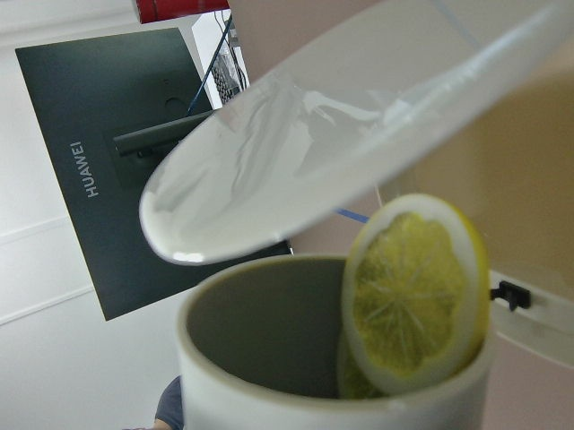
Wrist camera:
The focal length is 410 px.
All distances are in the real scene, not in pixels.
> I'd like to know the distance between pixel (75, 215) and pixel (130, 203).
9.2 centimetres.
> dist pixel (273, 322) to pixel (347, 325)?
2.7 centimetres.
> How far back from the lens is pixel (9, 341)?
228.8 centimetres.
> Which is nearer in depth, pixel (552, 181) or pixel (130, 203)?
Pixel (552, 181).
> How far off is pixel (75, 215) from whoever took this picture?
72.5 centimetres.
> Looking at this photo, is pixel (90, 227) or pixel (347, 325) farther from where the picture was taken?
Pixel (90, 227).
